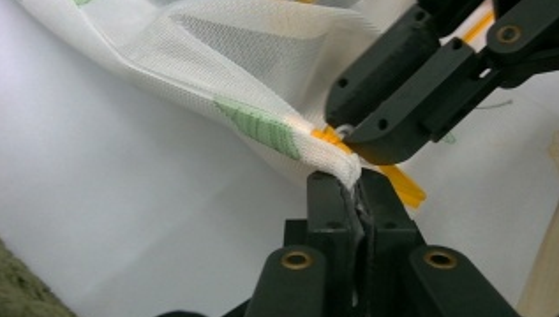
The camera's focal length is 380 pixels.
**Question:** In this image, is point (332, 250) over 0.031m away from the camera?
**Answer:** yes

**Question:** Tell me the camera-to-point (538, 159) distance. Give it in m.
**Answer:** ~0.206m

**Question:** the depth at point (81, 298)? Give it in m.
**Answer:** ~0.140m

